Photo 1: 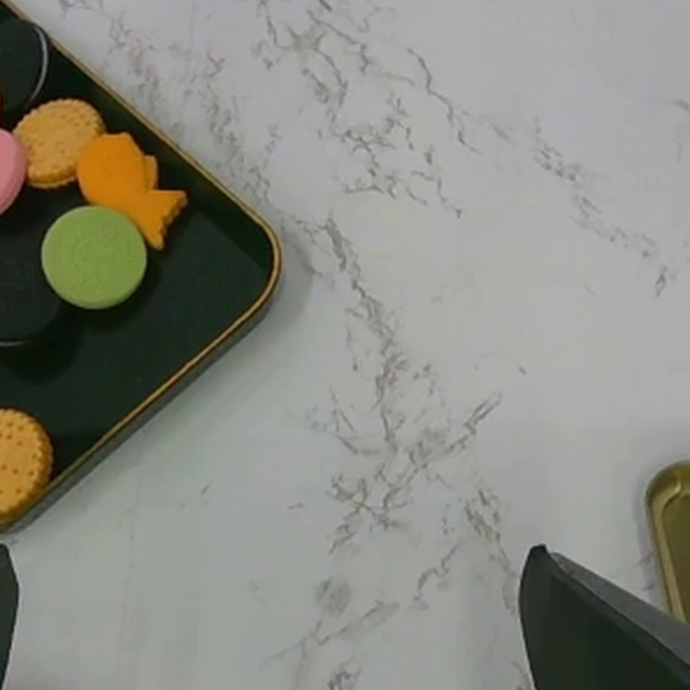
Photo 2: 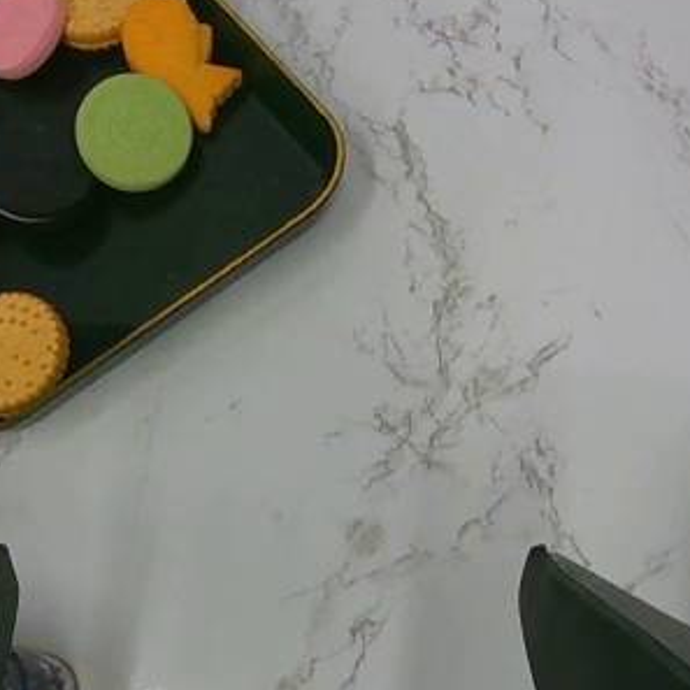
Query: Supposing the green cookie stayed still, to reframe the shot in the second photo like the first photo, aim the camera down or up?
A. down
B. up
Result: B
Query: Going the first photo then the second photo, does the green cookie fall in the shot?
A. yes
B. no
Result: B
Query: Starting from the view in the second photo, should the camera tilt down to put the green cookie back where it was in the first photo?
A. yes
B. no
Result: B
